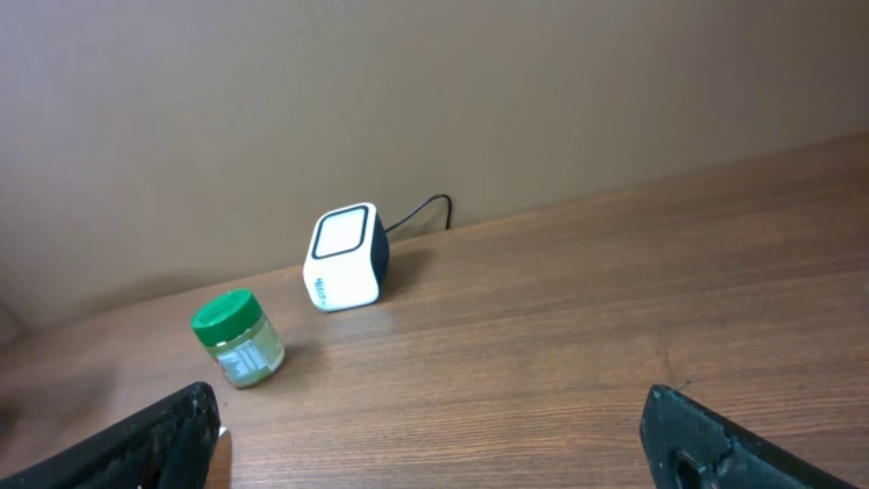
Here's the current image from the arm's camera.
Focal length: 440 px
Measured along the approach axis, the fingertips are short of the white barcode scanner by 0.400 m.
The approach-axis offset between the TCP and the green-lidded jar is 0.281 m.
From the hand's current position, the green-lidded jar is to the left.
